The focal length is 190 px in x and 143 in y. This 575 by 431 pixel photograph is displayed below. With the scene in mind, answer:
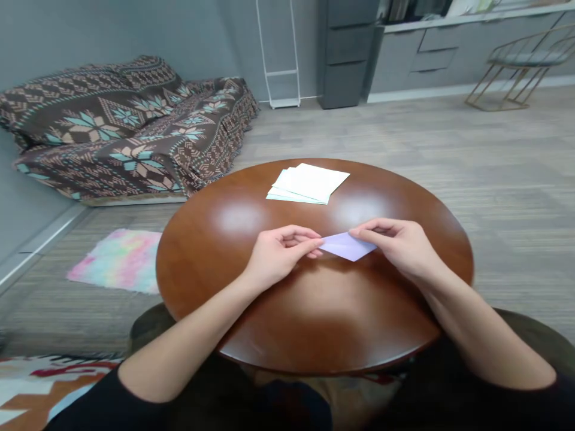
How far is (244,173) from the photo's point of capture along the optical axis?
1.779 feet

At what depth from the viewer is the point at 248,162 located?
177.3 cm

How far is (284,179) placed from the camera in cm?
50.0

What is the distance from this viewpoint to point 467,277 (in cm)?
28.6

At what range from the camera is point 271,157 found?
5.735ft

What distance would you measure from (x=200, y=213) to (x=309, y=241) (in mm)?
316

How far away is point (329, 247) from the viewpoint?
27.6 centimetres

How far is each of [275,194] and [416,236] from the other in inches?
12.39

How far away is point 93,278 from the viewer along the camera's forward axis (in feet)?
3.41

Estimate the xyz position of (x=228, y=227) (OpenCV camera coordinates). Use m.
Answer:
(-0.133, 0.035, 0.426)

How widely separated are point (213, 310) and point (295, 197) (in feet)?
1.07

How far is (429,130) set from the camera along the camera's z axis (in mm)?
2027

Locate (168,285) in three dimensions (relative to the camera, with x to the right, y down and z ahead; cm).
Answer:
(-20.1, 15.8, 32.0)

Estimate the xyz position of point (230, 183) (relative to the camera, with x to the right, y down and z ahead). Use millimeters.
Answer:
(-156, -116, 519)

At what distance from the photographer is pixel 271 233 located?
26.4 centimetres
